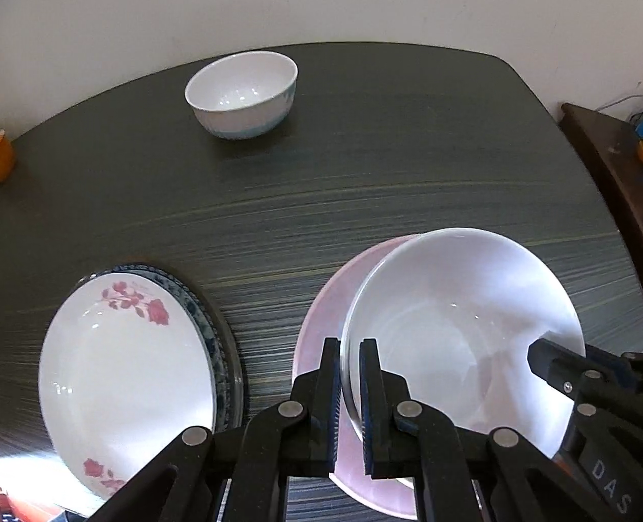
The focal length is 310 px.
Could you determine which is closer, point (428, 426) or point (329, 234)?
point (428, 426)

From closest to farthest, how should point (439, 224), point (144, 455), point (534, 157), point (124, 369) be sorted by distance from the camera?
point (144, 455)
point (124, 369)
point (439, 224)
point (534, 157)

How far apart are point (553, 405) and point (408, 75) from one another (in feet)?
1.357

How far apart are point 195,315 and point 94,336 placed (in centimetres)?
10.2

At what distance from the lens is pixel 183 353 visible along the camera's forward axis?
0.198 meters

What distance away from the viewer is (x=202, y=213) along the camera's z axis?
27.1 centimetres

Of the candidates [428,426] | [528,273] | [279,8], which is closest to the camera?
[428,426]

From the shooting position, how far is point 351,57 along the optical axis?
0.379 meters

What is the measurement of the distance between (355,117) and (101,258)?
307mm

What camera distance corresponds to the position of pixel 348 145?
0.303 metres

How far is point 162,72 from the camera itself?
1.264ft

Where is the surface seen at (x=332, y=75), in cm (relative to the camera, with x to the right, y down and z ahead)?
(0.9, -24.3, 35.8)

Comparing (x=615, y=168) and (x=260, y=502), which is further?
(x=615, y=168)

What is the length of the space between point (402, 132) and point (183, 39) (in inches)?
14.48

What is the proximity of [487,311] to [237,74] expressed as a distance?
0.335 meters

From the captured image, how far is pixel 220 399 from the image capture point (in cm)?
18.8

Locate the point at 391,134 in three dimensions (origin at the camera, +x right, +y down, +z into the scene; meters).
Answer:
(0.072, -0.137, 0.310)

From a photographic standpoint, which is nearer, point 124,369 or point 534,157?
point 124,369

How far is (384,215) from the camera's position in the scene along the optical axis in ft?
0.877

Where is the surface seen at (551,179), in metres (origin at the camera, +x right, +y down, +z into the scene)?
(0.273, -0.101, 0.291)

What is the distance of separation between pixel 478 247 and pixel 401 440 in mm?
88

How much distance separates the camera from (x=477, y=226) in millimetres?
263

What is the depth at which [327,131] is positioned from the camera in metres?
0.311
